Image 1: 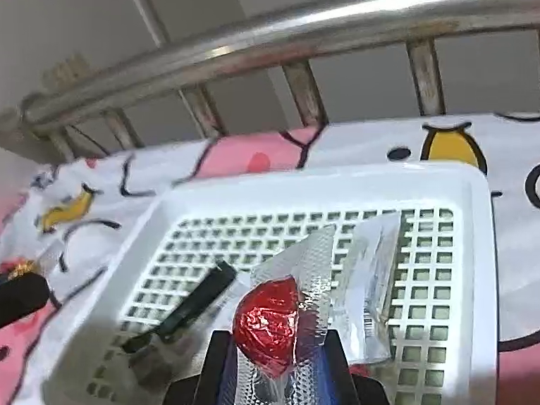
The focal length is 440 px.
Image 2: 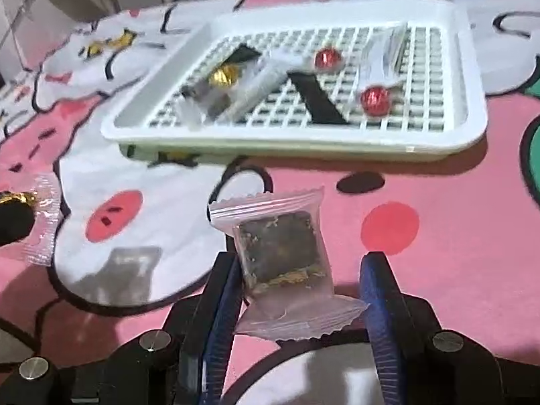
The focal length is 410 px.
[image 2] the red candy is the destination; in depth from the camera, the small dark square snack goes farther
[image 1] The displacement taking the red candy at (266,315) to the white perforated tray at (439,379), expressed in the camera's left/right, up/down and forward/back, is 3.9 inches right, 2.5 inches down and 4.6 inches forward.
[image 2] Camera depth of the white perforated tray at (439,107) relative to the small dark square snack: farther.
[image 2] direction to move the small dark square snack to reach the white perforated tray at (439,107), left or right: right
